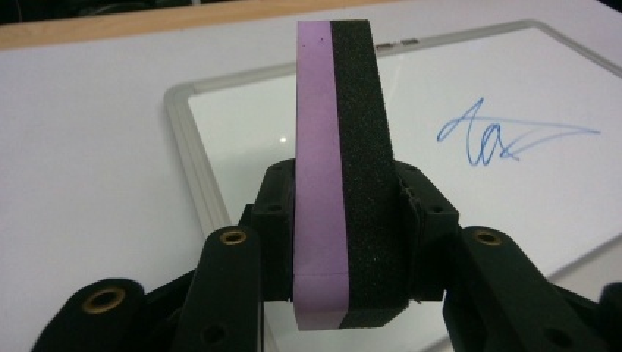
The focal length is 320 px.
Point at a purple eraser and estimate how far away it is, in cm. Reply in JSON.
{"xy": [320, 238], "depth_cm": 8.3}
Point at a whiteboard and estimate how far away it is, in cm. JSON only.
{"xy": [503, 101], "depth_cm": 29.2}
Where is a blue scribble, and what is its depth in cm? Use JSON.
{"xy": [543, 132], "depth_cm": 27.0}
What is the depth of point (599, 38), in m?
0.40
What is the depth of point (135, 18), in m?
0.37
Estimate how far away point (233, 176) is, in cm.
21.5
